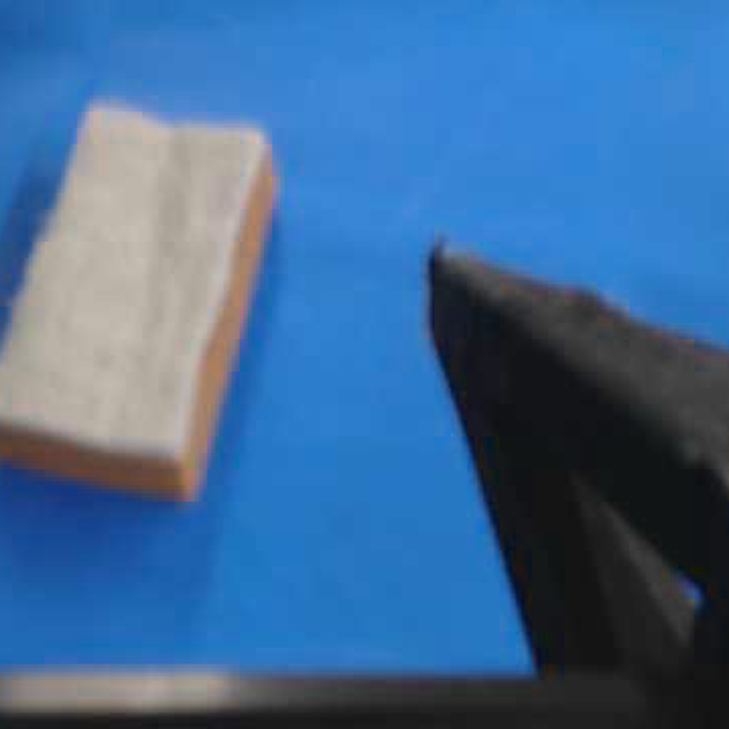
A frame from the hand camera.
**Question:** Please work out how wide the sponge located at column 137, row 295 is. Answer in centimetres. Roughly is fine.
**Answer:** 6 centimetres

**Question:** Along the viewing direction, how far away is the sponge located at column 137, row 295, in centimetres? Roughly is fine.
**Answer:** 32 centimetres

